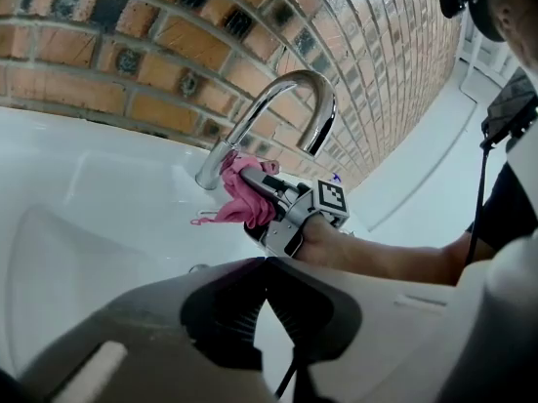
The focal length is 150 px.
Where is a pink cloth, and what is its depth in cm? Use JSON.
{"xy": [249, 207], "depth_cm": 23.2}
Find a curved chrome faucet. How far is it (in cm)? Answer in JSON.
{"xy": [316, 134], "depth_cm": 12.4}
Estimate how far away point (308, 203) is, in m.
0.21
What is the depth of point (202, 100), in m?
0.23
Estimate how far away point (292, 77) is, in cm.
15.8
